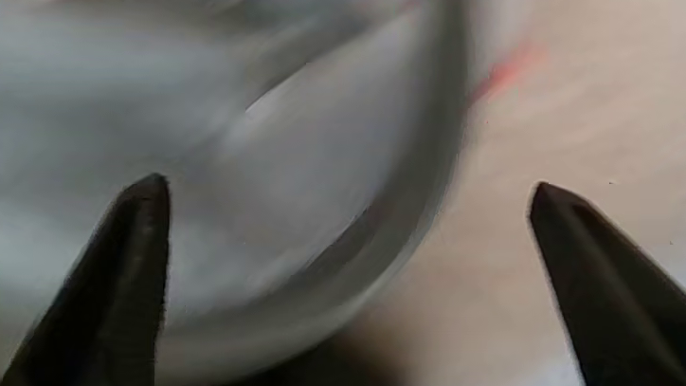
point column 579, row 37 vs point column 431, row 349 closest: point column 579, row 37
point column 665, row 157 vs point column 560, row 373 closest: point column 665, row 157
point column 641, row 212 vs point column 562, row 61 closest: point column 562, row 61
